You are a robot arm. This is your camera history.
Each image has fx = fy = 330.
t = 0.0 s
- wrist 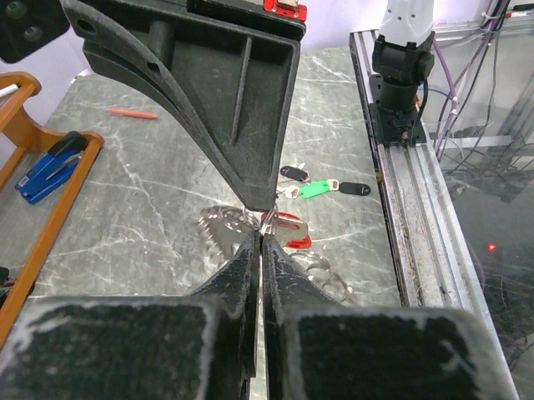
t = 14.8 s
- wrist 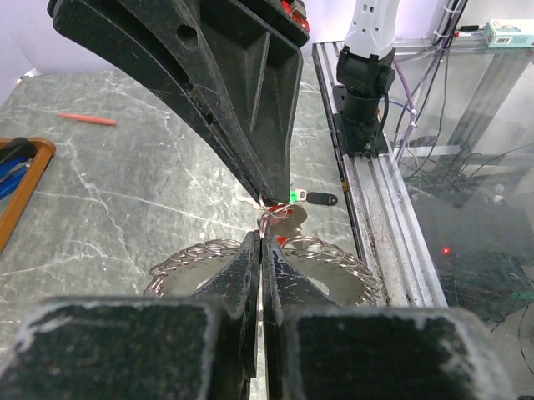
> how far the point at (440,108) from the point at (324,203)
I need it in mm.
roughly 346 mm
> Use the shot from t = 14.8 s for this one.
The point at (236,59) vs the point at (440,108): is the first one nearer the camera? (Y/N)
Y
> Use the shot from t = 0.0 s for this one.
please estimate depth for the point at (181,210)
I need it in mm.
roughly 541 mm
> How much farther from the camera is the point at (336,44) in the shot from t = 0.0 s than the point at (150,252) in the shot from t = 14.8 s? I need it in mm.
341 mm
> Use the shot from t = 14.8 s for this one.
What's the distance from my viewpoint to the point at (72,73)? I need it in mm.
roughly 787 mm
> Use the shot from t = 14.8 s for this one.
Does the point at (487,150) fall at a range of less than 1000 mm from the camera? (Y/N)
Y
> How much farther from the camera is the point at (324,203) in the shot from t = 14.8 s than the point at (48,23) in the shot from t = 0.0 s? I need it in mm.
341 mm
